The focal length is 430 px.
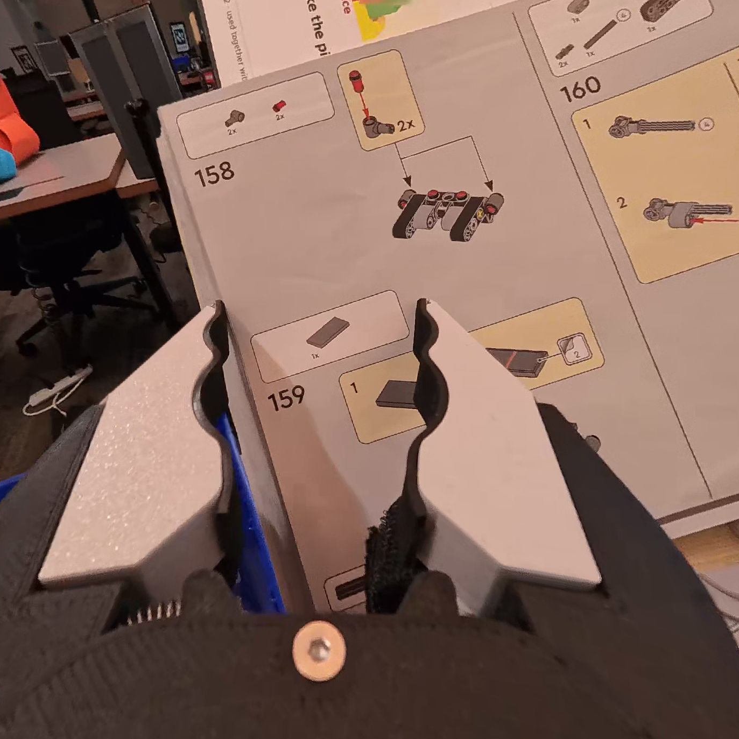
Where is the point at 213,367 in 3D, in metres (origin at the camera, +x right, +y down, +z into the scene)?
(-0.038, -0.001, 0.098)

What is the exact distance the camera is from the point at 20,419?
1.551m

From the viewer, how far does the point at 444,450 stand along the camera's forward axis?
0.082 metres

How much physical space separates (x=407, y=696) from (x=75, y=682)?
0.036m

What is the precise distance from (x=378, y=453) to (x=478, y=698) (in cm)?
10.2

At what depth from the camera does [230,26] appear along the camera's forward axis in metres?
0.162

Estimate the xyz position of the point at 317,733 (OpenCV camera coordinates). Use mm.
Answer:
(-6, 36, 44)

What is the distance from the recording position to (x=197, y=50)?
12.831 ft

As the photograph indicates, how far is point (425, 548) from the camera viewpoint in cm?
7.5

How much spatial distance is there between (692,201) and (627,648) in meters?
0.151

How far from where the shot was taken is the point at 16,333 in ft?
6.523

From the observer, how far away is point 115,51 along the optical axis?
82.2 cm

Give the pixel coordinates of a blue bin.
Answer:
(247,533)

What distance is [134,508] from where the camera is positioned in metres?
0.066
